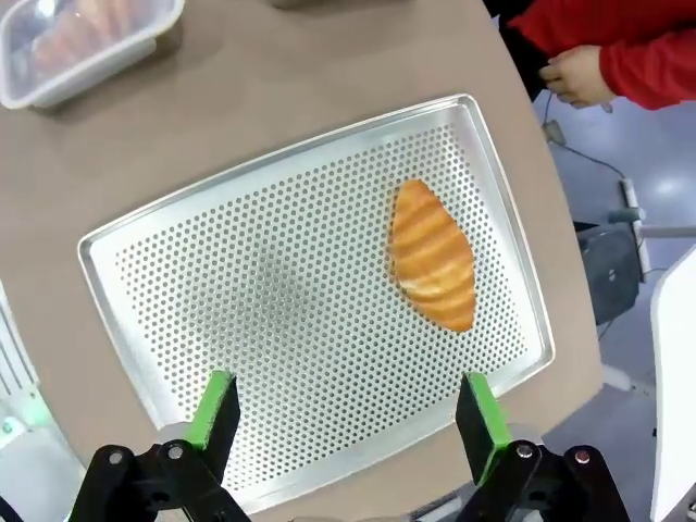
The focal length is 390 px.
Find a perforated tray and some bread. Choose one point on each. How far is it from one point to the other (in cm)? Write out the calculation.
Perforated tray: at (218, 295), depth ~ 33.3 cm
Bread: at (432, 270), depth ~ 32.4 cm
Gap across the image ~ 18.6 cm
Depth gap = 33.3 - 32.4 = 0.9 cm
Straight-line distance = sqrt(gap across the image**2 + depth gap**2) = sqrt(18.6**2 + 0.9**2) = 18.6 cm
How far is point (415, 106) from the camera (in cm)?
34.9
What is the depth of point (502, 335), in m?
0.392
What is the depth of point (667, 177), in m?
1.589
